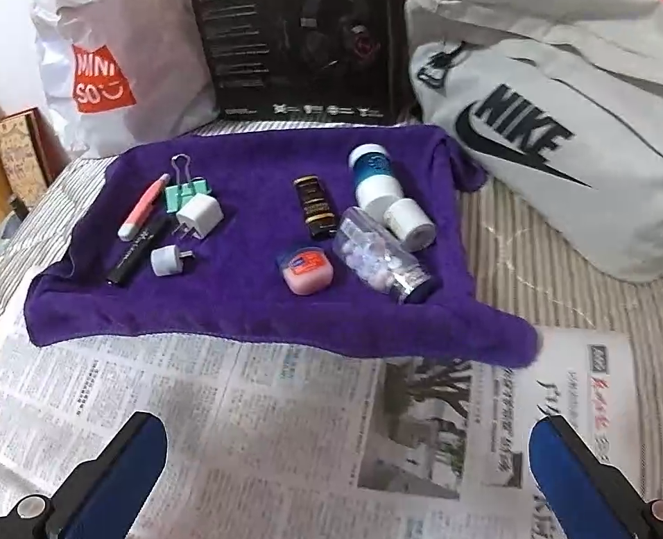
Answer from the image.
Q1. Let me know the depth of the spot at pixel (x=616, y=107).
[1] 34 centimeters
[2] 23 centimeters
[3] 11 centimeters
[4] 16 centimeters
A1. [2] 23 centimeters

Q2. What's the range from the camera to the spot at pixel (x=553, y=36)?
[1] 28 centimeters
[2] 18 centimeters
A2. [1] 28 centimeters

Q3. If you stretched a string from the spot at pixel (x=553, y=36) straight to the spot at pixel (x=535, y=232), how long would it be?
[1] 17 centimeters
[2] 8 centimeters
A3. [1] 17 centimeters

Q4. What is the distance between the camera and the spot at pixel (x=535, y=232)?
[1] 83 centimeters
[2] 131 centimeters
[3] 33 centimeters
[4] 52 centimeters
A4. [3] 33 centimeters

Q5. Any idea how far the spot at pixel (x=388, y=105) is from the spot at pixel (x=616, y=107)?
[1] 13 centimeters
[2] 25 centimeters
A5. [2] 25 centimeters

